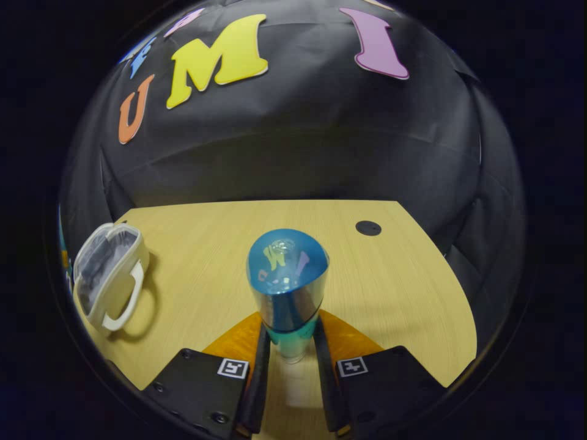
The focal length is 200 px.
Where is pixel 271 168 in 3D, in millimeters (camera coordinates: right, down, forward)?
(-63, -170, 564)

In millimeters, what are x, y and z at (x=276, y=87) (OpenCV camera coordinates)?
(-41, -397, 417)

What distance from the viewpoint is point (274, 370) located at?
0.15m

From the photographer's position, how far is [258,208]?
52.9 cm

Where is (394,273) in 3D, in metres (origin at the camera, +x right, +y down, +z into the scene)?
(0.165, 0.094, 0.286)

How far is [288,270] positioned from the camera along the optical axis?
7.4cm

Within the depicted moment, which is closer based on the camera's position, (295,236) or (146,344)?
(295,236)

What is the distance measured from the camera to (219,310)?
23.7cm

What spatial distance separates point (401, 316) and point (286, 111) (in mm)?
553

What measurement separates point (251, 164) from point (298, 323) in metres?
0.55

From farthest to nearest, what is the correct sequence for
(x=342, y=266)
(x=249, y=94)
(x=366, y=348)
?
(x=249, y=94)
(x=342, y=266)
(x=366, y=348)

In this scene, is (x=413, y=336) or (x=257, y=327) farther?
(x=413, y=336)

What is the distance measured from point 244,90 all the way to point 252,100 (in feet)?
0.14

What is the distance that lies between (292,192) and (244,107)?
32.1 cm

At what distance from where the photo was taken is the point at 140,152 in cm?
54.4

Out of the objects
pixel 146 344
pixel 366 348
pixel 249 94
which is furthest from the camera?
pixel 249 94

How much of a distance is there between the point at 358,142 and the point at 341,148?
0.05 meters

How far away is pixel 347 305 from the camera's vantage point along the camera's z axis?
0.24m

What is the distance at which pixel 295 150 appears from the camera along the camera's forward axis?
0.53m

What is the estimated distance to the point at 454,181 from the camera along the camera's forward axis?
1.673 feet

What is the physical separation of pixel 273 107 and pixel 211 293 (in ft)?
1.66

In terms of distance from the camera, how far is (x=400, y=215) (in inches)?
17.97

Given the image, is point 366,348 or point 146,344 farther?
point 146,344
